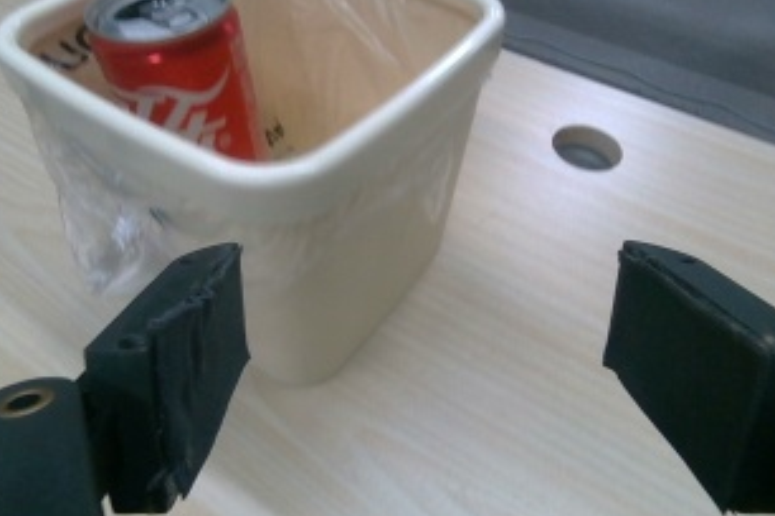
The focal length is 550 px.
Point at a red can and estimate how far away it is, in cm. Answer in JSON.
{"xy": [163, 21], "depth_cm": 20.1}
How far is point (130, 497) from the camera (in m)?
0.067
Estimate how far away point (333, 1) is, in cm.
28.3
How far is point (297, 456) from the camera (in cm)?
25.3
